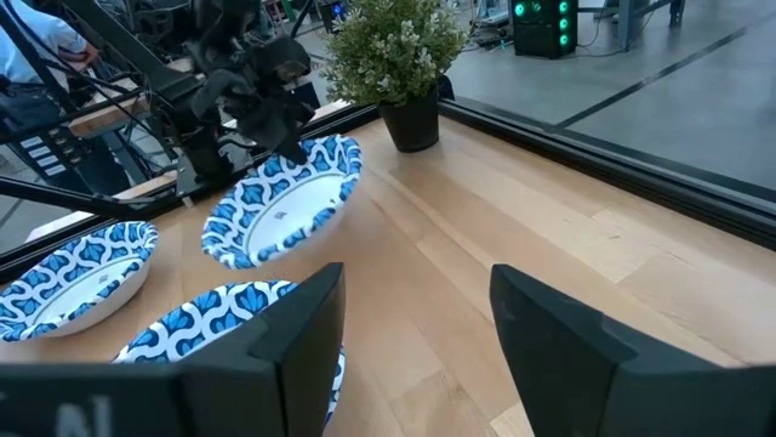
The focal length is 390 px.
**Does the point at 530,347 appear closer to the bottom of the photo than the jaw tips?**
Yes.

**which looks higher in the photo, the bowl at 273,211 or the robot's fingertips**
The bowl at 273,211.

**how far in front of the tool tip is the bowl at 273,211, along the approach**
34.9 cm.

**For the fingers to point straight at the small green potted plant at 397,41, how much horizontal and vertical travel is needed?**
Left 0.0 cm and up 8.8 cm.

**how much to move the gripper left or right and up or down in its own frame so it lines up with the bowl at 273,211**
Left 14.8 cm and down 10.2 cm.

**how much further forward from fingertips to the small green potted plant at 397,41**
38.8 cm.

